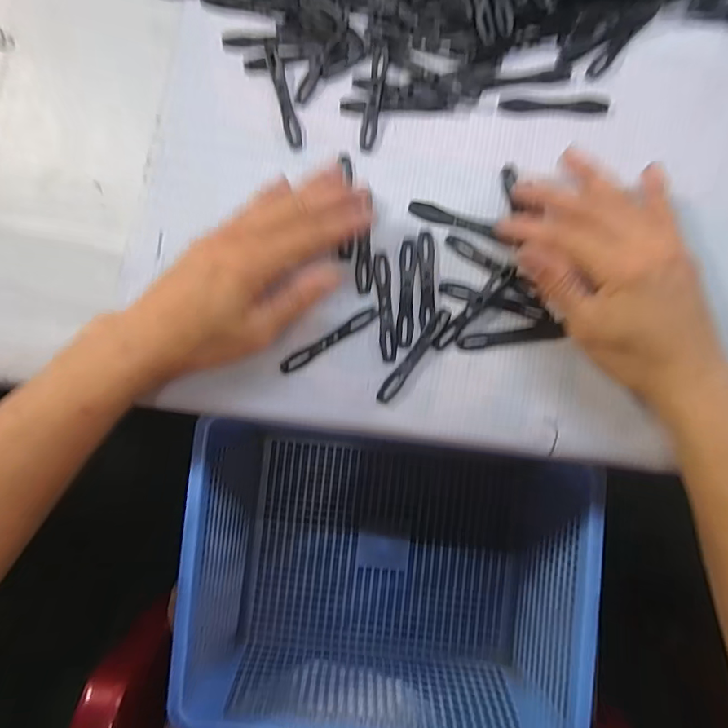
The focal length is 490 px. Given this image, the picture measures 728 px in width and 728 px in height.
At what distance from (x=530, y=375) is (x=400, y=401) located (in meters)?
0.081

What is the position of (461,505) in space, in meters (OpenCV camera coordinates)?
(0.091, 0.132, 0.454)

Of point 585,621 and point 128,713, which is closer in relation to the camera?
point 585,621

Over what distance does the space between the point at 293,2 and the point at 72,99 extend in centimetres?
15.9

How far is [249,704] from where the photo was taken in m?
0.372

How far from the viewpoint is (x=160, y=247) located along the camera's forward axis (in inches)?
12.25

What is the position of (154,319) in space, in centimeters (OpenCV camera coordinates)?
(-11.0, -2.3, 25.4)

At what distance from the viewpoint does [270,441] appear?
45.9 centimetres

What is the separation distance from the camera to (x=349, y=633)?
44.5 cm

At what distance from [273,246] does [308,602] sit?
34.2 cm

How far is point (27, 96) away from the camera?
1.051ft

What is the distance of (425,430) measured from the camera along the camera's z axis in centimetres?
29.8

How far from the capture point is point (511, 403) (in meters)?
0.299

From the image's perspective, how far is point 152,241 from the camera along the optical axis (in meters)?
0.312

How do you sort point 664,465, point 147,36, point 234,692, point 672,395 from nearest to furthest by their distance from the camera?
point 672,395
point 664,465
point 147,36
point 234,692

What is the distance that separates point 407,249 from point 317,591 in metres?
0.328

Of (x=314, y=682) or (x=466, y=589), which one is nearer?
(x=314, y=682)

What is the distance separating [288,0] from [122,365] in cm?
26.0

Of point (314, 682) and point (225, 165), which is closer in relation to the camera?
point (225, 165)

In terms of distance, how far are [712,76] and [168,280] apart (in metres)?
0.363

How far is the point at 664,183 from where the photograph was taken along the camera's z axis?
0.942ft

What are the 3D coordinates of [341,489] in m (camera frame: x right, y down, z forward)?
(-0.021, 0.118, 0.459)

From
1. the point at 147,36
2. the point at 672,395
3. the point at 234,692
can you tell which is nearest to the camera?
the point at 672,395
